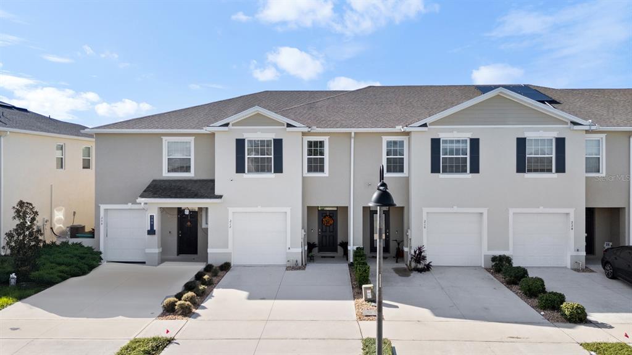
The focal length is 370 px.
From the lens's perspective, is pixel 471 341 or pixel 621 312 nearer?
pixel 471 341

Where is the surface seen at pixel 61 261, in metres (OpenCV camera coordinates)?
(-9.01, 2.96, 13.22)

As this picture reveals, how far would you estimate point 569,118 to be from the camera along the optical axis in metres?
13.9

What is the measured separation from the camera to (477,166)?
14.3m

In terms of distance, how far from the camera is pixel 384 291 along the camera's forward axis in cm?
1178

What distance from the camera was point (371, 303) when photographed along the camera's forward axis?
1055cm

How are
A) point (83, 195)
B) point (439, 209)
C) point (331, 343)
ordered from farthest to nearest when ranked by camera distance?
point (83, 195), point (439, 209), point (331, 343)

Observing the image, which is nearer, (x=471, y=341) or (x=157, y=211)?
(x=471, y=341)

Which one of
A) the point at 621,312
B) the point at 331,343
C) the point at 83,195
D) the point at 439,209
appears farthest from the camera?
the point at 83,195

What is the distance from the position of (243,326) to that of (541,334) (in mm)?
7025

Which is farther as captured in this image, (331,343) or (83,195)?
(83,195)

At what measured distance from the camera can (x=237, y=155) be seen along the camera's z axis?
47.7ft

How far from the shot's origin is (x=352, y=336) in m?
8.49

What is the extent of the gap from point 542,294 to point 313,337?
6869 mm

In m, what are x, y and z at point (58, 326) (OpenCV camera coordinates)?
(-6.23, 3.61, 9.05)

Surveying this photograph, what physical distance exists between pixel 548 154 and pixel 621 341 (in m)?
7.75

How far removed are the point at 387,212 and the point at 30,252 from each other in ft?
43.7

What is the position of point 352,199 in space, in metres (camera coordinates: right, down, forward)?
(1.48, 0.91, 15.07)

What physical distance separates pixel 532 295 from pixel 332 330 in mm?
6362

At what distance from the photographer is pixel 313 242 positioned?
16281 mm

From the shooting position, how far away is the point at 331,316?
382 inches

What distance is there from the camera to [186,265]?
48.1 feet

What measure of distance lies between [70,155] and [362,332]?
57.0 ft
